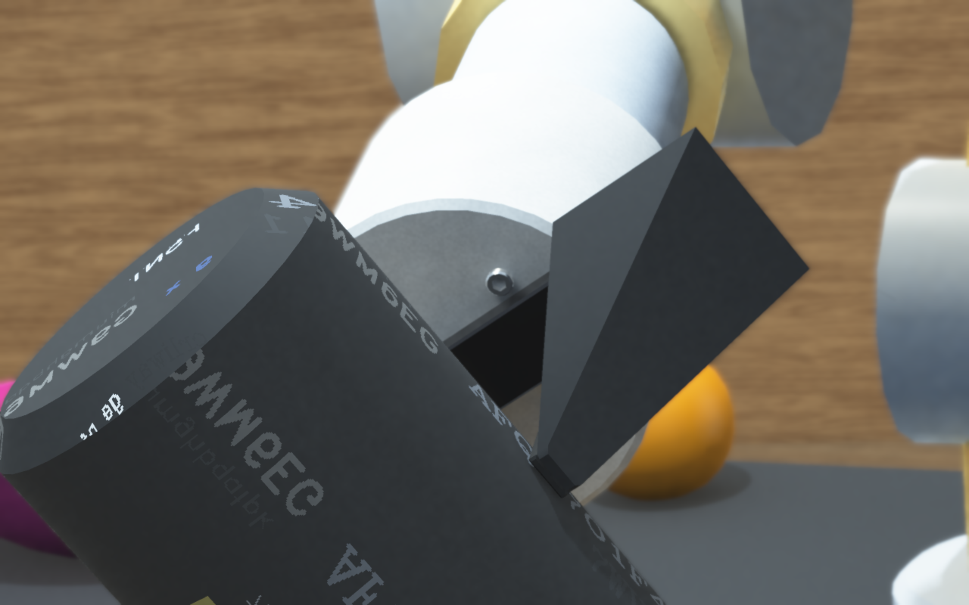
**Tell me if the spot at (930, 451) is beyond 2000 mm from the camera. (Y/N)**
Y

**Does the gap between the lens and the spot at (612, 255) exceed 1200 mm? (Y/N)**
N

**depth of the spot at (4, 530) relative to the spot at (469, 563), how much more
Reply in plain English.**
From the viewpoint, the spot at (4, 530) is farther than the spot at (469, 563) by approximately 648 mm.

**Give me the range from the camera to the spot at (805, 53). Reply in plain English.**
From where the picture was taken, the spot at (805, 53) is about 744 mm away.

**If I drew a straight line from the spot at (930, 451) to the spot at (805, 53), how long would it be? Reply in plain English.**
The Euclidean distance from the spot at (930, 451) to the spot at (805, 53) measures 3598 mm.

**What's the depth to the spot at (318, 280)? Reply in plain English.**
The camera is separated from the spot at (318, 280) by 477 mm.

